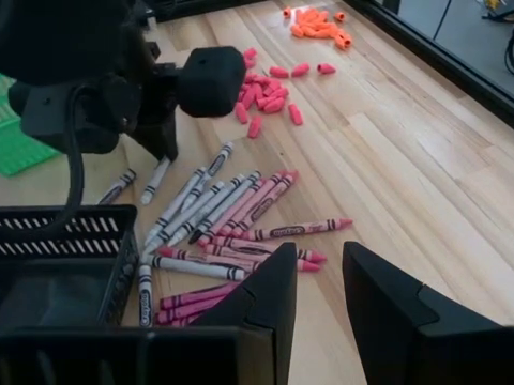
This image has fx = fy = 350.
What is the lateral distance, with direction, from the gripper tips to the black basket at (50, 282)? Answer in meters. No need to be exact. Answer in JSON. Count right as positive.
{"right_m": -0.20}
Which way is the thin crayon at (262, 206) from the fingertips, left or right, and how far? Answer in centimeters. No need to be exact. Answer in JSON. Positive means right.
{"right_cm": -4}
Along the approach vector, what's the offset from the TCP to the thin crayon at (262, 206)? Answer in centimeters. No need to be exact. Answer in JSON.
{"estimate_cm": 19}
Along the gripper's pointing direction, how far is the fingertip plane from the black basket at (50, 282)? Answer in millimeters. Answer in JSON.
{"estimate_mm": 127}
